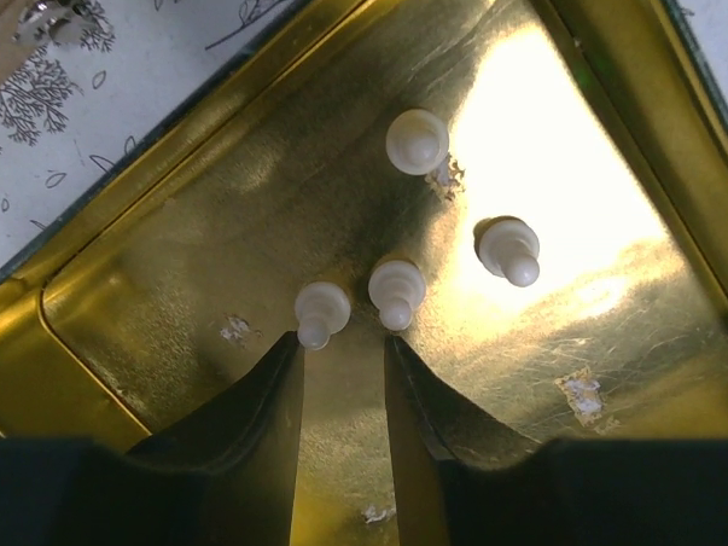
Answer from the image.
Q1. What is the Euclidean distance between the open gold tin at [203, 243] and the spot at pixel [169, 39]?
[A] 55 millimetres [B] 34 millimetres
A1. A

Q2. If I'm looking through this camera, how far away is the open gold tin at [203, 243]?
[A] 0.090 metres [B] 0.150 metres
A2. B

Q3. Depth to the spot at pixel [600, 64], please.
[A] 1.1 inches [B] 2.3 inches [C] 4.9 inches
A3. C

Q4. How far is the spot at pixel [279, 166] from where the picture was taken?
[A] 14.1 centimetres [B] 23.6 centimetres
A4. A

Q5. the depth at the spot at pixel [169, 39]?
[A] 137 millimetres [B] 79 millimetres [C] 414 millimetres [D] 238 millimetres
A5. A

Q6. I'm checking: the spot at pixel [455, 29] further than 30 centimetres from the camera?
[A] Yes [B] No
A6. B

